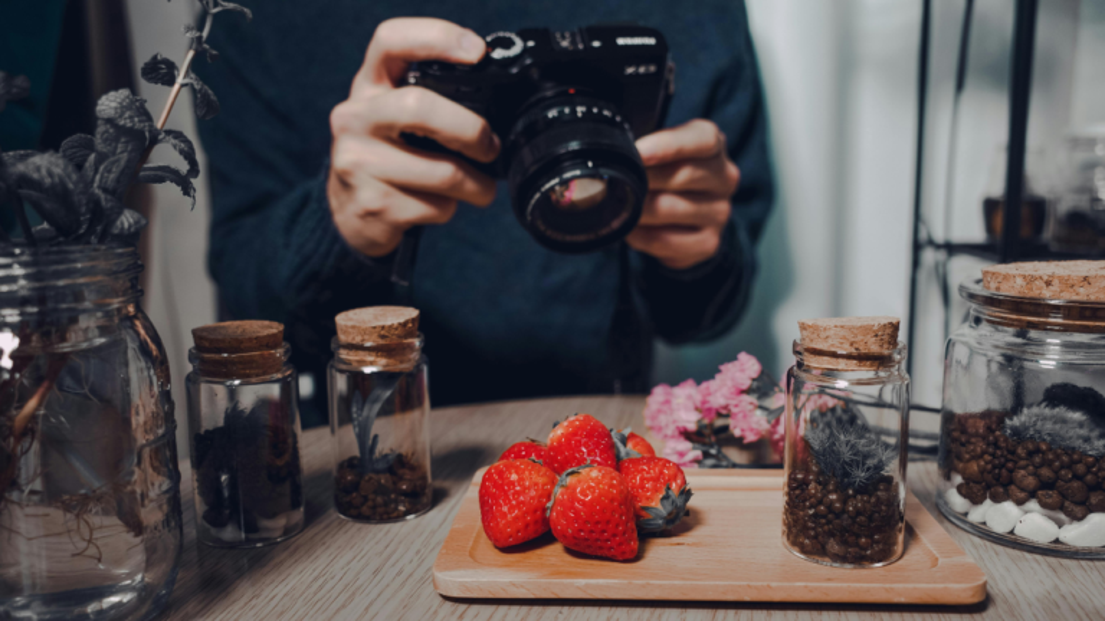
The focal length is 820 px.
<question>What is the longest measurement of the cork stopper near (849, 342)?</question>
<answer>approximately 3.1 centimeters</answer>
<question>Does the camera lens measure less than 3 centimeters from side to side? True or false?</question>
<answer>false</answer>
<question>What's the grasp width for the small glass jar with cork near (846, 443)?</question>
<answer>approximately 4.1 centimeters</answer>
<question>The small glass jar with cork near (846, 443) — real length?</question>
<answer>approximately 8.3 centimeters</answer>
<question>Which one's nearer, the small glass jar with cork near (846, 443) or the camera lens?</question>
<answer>the small glass jar with cork</answer>
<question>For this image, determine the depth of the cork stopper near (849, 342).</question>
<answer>approximately 27.0 centimeters</answer>
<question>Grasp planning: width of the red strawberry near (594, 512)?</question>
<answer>approximately 3.5 centimeters</answer>
